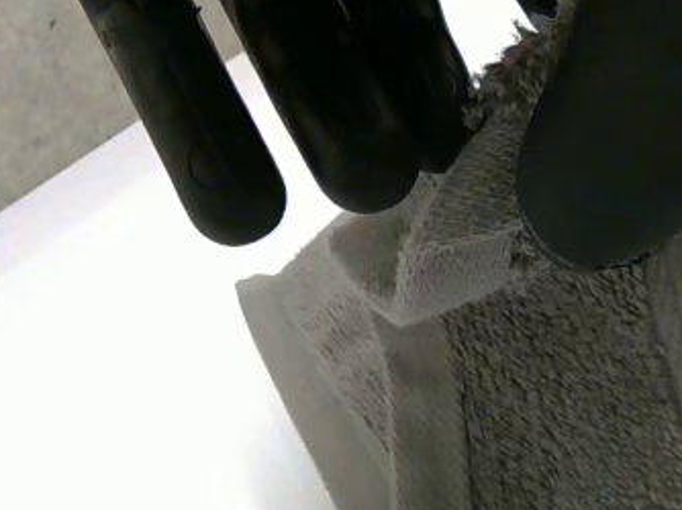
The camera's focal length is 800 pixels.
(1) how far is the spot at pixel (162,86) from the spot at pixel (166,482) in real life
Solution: 18.6 cm.
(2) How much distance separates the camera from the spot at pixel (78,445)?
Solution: 33.0 cm.
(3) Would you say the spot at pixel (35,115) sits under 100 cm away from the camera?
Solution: Yep.
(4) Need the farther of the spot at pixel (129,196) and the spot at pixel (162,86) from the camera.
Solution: The spot at pixel (129,196).
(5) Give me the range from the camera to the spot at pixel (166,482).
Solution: 28.0 cm.
